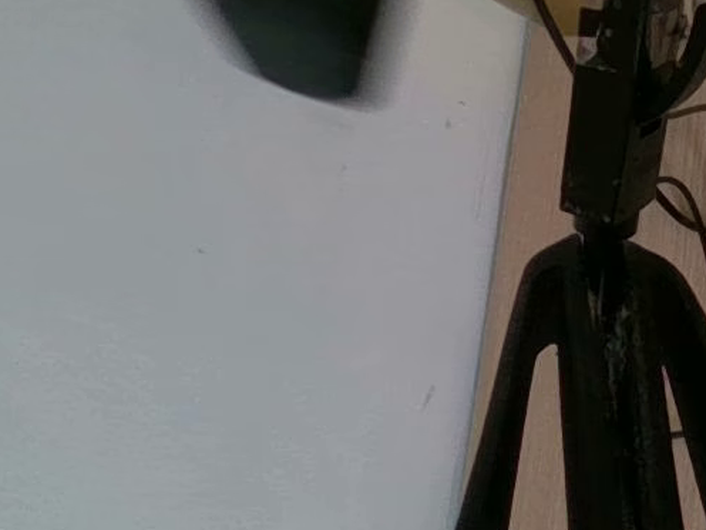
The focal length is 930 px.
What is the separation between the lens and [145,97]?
0.487 metres

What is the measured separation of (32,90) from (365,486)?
26.5 cm

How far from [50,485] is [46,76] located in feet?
0.619

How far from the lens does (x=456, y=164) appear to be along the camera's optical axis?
1.916 feet

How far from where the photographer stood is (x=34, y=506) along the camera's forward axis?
442mm

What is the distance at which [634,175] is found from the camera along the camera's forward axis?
11.5 cm

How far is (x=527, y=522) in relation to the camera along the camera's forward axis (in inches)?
20.24

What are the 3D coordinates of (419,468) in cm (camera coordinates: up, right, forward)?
(-12.2, 4.1, 55.1)

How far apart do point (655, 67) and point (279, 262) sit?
0.413 metres

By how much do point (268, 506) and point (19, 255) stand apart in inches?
6.88

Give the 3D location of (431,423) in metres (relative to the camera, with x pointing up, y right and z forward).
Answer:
(-0.097, 0.049, 0.559)

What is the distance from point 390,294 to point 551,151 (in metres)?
0.138

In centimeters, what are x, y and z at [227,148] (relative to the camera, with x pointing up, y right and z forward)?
(6.0, -6.3, 50.6)

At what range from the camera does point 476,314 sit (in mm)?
582

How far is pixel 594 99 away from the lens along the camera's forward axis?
112 mm

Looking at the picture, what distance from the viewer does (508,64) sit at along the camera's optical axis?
24.17 inches

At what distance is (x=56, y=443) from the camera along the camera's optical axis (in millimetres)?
449

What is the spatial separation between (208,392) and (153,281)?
0.204ft
